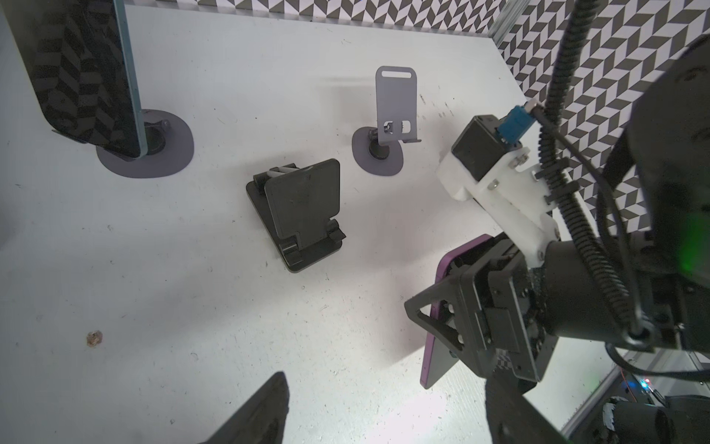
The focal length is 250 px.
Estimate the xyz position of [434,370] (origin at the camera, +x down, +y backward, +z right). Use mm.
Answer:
(113, -238, 48)

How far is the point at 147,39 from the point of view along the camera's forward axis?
1.017ft

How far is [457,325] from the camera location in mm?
167

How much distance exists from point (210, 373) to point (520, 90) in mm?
766

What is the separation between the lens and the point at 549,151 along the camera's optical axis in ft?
0.48

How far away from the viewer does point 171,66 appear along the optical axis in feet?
1.02

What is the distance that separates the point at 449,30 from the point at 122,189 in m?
0.69

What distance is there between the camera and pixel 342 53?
0.43 metres

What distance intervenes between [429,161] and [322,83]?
0.21 metres

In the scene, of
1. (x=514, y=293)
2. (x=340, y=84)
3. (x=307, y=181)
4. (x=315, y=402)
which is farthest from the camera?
(x=340, y=84)

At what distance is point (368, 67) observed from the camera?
1.441 ft

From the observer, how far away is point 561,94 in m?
0.13

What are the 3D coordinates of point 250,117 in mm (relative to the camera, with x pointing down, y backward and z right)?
(-154, -328, -175)

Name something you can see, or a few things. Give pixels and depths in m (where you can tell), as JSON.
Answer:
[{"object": "purple-edged phone", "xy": [438, 345]}, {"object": "black folding phone stand", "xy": [303, 215], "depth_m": 0.246}]

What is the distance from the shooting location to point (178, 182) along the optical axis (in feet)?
0.90

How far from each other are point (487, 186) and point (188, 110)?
355 mm

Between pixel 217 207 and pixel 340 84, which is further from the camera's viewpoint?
pixel 340 84

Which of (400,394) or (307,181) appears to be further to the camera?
(400,394)
